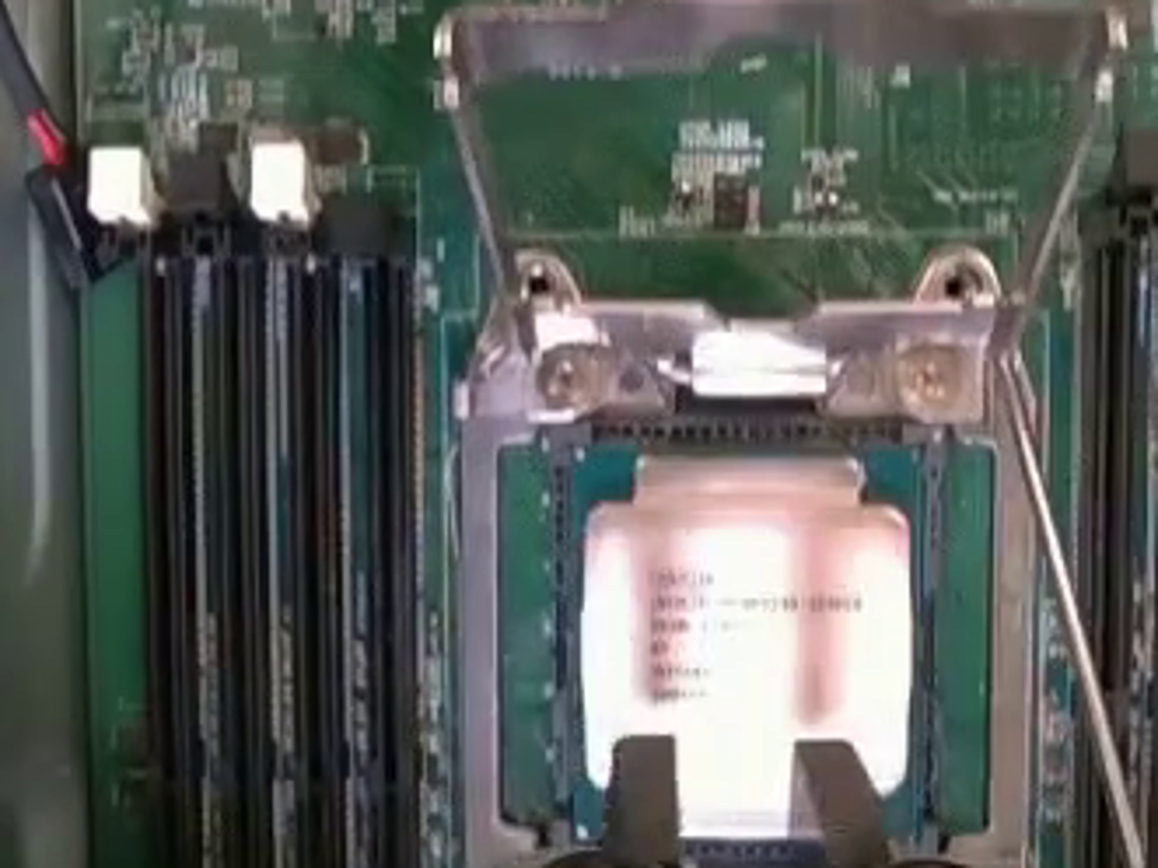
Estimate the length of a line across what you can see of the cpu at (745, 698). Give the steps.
Actual size ≈ 5.0 cm
Endpoints: (745, 460), (745, 838)
Size in pixels = 838 - 460 = 378 px
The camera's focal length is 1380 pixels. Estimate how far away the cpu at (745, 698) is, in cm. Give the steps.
Depth = focal length * actual size / size in pixels = 1380 * 5.0 / 378 = 18.3 cm
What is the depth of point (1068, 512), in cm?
18.2
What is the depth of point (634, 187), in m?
0.18
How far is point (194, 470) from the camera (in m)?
0.19
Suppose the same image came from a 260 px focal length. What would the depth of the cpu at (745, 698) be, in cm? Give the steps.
Depth = focal length * actual size / size in pixels = 260 * 5.0 / 378 = 3.4 cm
